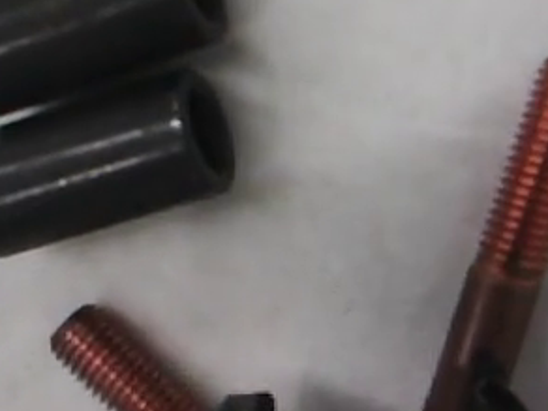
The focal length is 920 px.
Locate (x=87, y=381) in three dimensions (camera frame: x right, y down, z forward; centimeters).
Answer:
(-2.7, 2.5, 13.7)

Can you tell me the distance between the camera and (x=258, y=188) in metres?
0.135

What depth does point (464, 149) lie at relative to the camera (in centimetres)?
12.6

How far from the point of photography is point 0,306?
152 millimetres

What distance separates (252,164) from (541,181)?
0.042 metres

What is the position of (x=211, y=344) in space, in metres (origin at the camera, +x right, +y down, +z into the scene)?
(-0.009, 0.021, 0.140)

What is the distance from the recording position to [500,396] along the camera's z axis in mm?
111

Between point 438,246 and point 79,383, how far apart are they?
0.061 metres

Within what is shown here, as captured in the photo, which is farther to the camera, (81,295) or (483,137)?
(81,295)

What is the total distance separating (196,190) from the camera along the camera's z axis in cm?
12.1

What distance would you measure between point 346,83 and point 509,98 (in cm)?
2.3

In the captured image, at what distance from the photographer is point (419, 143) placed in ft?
0.419

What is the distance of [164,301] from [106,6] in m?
0.046

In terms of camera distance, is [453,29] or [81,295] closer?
[453,29]

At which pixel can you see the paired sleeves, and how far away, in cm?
(91,164), 12.1 cm

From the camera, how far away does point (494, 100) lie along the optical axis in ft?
0.404

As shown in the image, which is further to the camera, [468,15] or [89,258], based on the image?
[89,258]

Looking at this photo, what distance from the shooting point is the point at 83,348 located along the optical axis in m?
0.135
